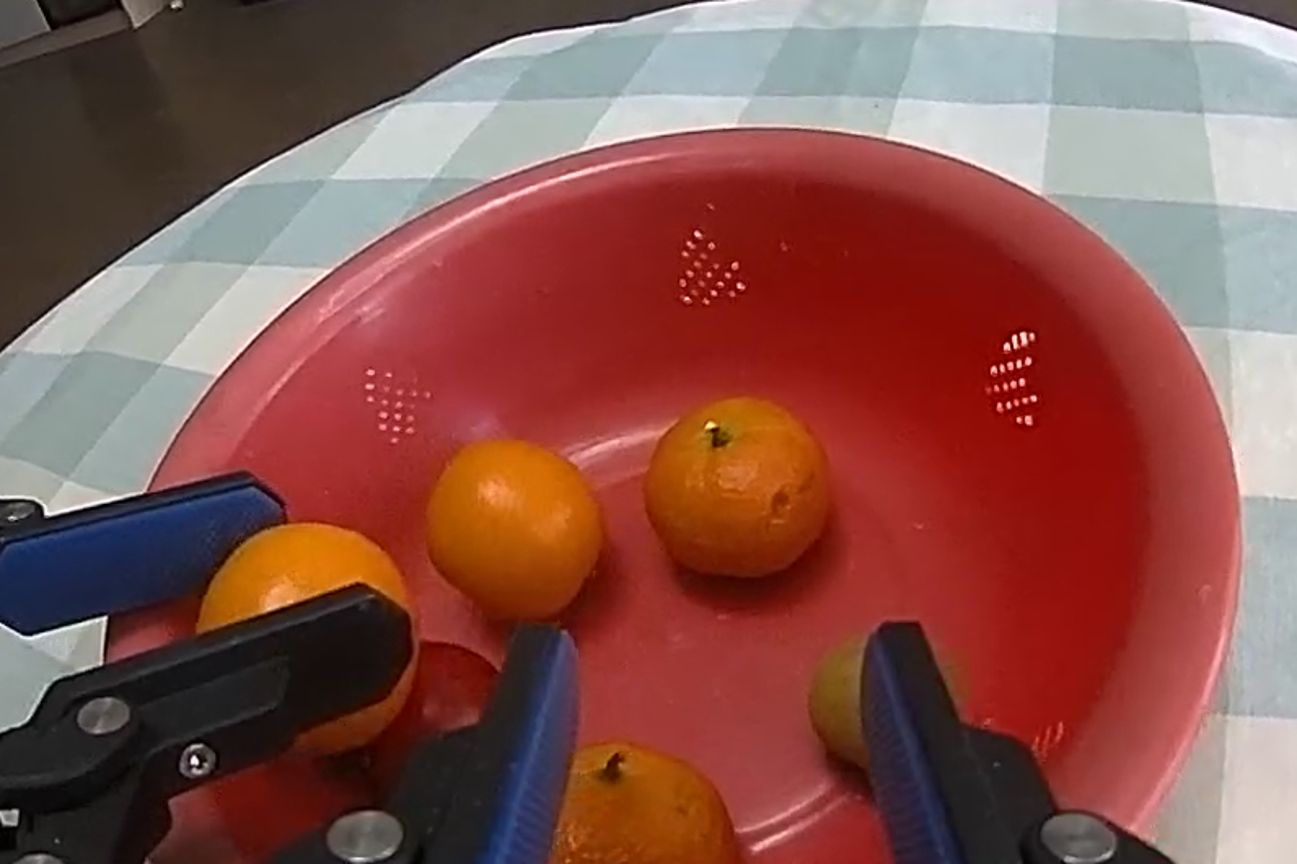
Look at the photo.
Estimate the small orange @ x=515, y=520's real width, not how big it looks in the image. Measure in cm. For the small orange @ x=515, y=520, the width is 3.5 centimetres.
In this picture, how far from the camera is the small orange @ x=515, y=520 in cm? In camera coordinates, the small orange @ x=515, y=520 has a depth of 18.6 centimetres.
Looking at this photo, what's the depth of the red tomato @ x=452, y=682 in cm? The depth of the red tomato @ x=452, y=682 is 17.1 centimetres.
